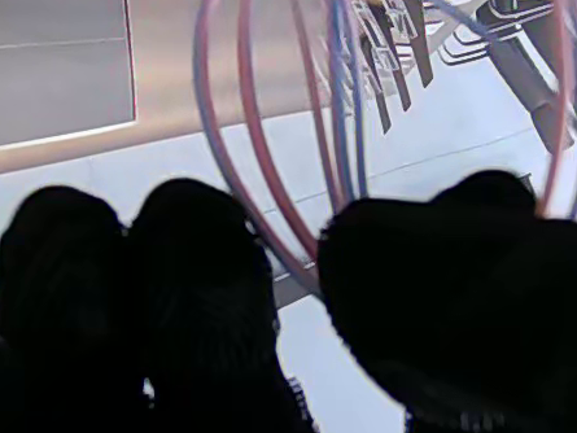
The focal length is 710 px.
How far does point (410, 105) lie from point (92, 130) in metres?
0.46

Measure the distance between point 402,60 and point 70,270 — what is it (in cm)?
87.5

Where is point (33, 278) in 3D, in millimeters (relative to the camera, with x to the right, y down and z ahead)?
(-33, 8, 91)

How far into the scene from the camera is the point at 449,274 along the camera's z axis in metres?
0.07

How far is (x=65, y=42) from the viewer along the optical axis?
55.9 centimetres

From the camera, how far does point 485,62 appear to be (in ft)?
3.62

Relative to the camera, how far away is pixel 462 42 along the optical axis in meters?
1.07

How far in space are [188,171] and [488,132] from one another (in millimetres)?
553

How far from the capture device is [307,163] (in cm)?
71.4

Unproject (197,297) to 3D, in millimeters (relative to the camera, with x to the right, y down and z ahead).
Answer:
(-12, 11, 94)

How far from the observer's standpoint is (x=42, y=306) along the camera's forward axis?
0.09 meters

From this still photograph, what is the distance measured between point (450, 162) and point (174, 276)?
2.792ft

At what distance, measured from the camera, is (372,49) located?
0.88 meters

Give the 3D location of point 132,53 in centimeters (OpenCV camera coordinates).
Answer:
(-13.1, -13.6, 60.3)

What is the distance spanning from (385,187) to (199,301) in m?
0.71

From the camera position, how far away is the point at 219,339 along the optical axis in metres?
0.09

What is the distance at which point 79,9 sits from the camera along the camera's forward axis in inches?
22.19
